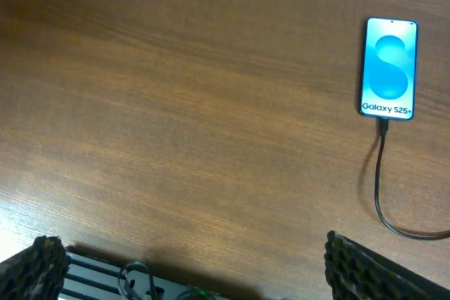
Width-wise, the phone located at 389,58 comes in at 76 mm.
